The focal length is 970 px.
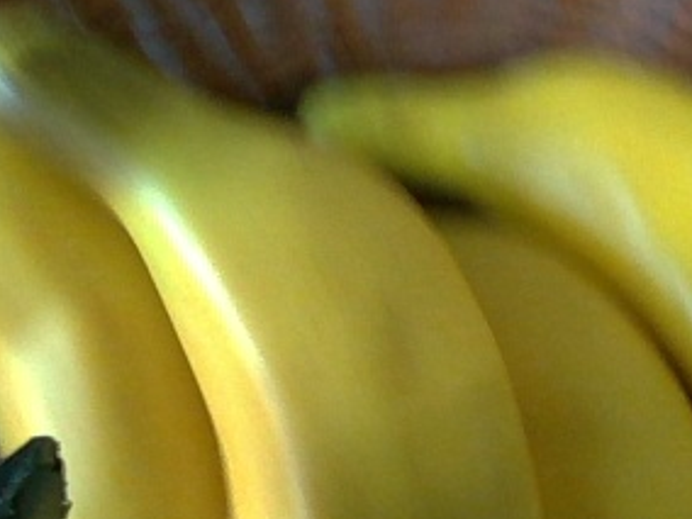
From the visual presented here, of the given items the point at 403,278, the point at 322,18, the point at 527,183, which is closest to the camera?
the point at 403,278

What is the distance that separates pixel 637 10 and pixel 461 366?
0.307ft

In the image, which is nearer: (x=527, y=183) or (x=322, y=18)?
(x=527, y=183)

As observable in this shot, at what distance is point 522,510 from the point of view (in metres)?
0.12

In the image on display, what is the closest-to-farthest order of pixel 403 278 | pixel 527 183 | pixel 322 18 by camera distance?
pixel 403 278
pixel 527 183
pixel 322 18

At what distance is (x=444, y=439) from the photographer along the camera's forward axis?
0.11 meters

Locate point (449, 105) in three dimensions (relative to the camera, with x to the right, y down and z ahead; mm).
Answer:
(18, -26, 167)

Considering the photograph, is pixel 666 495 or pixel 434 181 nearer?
pixel 666 495

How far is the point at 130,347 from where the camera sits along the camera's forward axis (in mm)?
128

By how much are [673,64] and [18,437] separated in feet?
0.43

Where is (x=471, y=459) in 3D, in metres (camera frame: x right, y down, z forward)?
(0.015, 0.023, 0.114)

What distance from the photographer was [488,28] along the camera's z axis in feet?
0.63

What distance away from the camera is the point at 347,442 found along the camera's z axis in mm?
109

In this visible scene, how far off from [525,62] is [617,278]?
6.1cm

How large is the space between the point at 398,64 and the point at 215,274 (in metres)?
0.09

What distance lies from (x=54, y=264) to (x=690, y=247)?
90mm

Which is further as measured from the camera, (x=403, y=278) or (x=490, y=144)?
(x=490, y=144)

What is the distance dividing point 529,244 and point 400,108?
3.7cm

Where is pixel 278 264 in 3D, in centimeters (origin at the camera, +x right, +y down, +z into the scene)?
(-0.8, 0.1, 11.5)

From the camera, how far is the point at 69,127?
0.405ft

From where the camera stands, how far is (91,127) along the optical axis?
12.3cm

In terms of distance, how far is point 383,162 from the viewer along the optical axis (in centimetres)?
16.8

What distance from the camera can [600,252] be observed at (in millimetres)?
148
